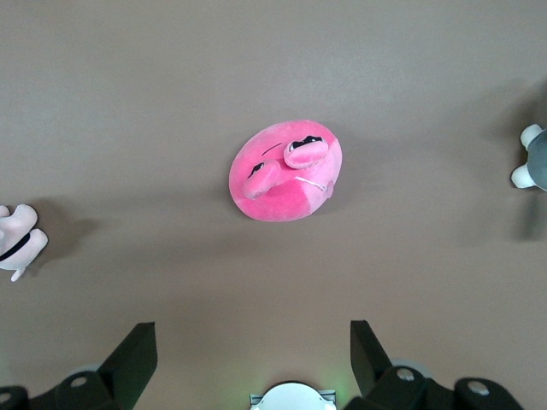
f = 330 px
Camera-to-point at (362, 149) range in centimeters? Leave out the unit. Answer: 59.4
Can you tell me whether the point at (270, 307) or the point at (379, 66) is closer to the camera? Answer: point at (379, 66)
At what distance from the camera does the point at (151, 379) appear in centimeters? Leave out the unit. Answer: 71.7
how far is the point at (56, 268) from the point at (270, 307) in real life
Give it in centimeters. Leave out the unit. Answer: 43.9
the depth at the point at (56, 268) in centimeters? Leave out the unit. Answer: 66.2
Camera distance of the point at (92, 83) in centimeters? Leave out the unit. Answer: 58.0
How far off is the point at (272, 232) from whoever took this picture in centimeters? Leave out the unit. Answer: 63.3
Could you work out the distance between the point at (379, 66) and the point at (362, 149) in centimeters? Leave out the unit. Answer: 14.3
